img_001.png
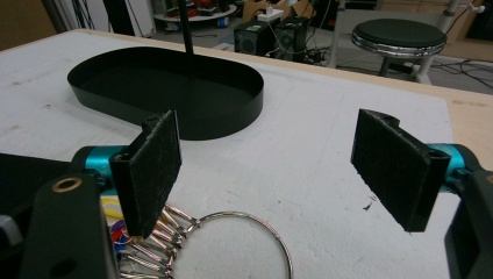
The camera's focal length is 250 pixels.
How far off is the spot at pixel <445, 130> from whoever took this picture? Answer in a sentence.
The spot at pixel <445, 130> sits 0.285 metres from the camera.
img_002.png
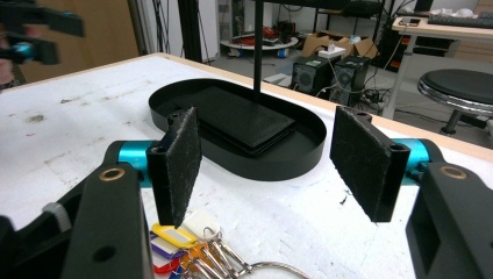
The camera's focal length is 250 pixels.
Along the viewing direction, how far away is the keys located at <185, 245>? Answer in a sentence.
The distance between the lens and the keys located at <185, 245> is 0.213 metres.
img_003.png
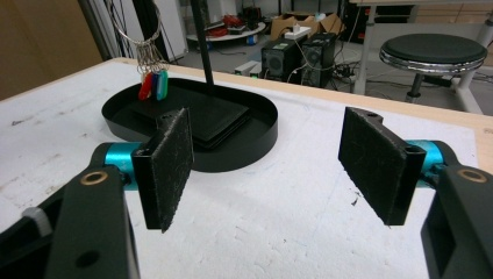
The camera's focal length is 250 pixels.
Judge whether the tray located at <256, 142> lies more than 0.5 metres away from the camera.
No
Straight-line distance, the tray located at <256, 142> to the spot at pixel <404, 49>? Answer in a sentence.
The straight-line distance between the tray located at <256, 142> and the spot at pixel <404, 49> is 0.871 metres.
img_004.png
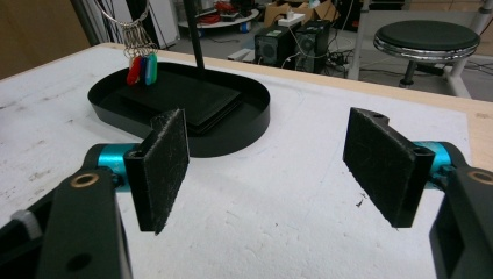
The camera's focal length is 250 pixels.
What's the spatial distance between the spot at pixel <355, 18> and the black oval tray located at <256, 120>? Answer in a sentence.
The black oval tray located at <256, 120> lies at a distance from the spot at pixel <355, 18> of about 2.602 metres.
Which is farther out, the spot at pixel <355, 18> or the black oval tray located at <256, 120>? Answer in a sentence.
Of the spot at pixel <355, 18> and the black oval tray located at <256, 120>, the one with the larger depth is the spot at pixel <355, 18>.
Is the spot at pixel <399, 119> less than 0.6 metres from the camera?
Yes
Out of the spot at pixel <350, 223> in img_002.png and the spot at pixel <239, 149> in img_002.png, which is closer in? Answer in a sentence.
Checking the spot at pixel <350, 223> in img_002.png against the spot at pixel <239, 149> in img_002.png, the one with less depth is the spot at pixel <350, 223> in img_002.png.
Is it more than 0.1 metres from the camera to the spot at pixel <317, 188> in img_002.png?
Yes
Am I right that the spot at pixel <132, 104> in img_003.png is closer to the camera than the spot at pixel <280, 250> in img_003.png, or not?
No
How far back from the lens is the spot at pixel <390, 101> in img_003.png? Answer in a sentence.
The spot at pixel <390, 101> in img_003.png appears at a camera distance of 0.408 metres.
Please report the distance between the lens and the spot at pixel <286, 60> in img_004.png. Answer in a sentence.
Measured from the camera, the spot at pixel <286, 60> in img_004.png is 1.649 metres away.
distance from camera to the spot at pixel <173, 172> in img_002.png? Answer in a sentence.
Looking through the camera, the spot at pixel <173, 172> in img_002.png is about 0.080 metres away.
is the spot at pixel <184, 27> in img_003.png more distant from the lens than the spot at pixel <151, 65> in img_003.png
Yes
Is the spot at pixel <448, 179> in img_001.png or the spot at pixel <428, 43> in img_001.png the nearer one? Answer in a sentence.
Depth-wise, of the spot at pixel <448, 179> in img_001.png and the spot at pixel <428, 43> in img_001.png, the nearer is the spot at pixel <448, 179> in img_001.png.
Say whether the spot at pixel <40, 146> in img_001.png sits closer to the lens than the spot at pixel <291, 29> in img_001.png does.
Yes
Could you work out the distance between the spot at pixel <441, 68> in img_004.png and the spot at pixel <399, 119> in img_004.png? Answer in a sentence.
The real-world distance between the spot at pixel <441, 68> in img_004.png and the spot at pixel <399, 119> in img_004.png is approximately 1.807 metres.
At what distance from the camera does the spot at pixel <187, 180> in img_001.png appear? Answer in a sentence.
From where the picture was taken, the spot at pixel <187, 180> in img_001.png is about 0.237 metres away.
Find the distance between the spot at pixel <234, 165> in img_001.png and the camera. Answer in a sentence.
The distance between the camera and the spot at pixel <234, 165> in img_001.png comes out to 0.250 metres.
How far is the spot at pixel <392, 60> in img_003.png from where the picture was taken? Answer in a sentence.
The distance from the camera to the spot at pixel <392, 60> in img_003.png is 0.885 metres.
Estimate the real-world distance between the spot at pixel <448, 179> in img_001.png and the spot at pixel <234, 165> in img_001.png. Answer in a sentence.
The real-world distance between the spot at pixel <448, 179> in img_001.png and the spot at pixel <234, 165> in img_001.png is approximately 0.188 metres.
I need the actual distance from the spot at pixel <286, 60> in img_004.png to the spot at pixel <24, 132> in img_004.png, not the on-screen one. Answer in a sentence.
The segment joining the spot at pixel <286, 60> in img_004.png and the spot at pixel <24, 132> in img_004.png has a length of 1.498 metres.
